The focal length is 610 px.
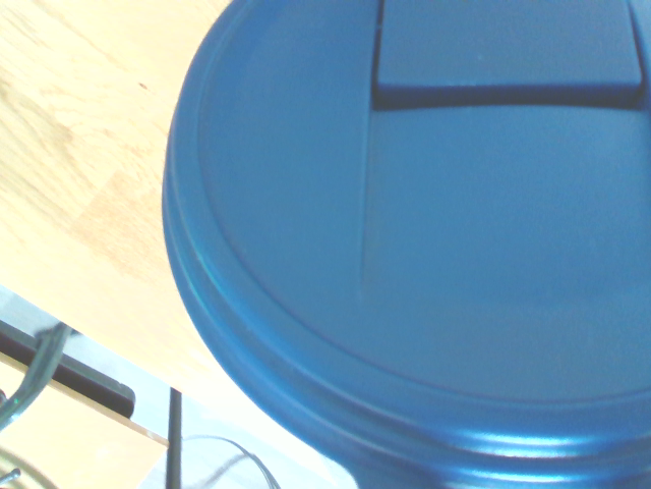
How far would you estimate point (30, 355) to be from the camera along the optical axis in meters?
0.58

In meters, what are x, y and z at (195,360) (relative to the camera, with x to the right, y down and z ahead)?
(-0.090, 0.083, 0.425)

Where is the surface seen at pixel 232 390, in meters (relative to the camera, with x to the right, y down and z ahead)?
(-0.067, 0.108, 0.441)

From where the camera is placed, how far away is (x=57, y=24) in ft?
1.12

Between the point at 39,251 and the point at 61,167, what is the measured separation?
0.180 ft

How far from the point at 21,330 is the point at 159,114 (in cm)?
31.5

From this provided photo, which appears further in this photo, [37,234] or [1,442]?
[1,442]

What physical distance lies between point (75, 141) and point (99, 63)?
4.7cm

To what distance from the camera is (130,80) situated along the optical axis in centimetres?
35.9

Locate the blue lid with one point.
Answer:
[427, 224]

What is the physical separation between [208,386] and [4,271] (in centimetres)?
15.1

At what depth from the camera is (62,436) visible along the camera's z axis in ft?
1.99

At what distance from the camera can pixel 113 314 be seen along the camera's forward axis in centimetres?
40.2

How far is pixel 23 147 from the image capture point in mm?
358

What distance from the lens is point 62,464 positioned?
615 millimetres

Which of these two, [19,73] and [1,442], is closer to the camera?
[19,73]

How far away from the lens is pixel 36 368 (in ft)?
1.76

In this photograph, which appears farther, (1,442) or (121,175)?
(1,442)
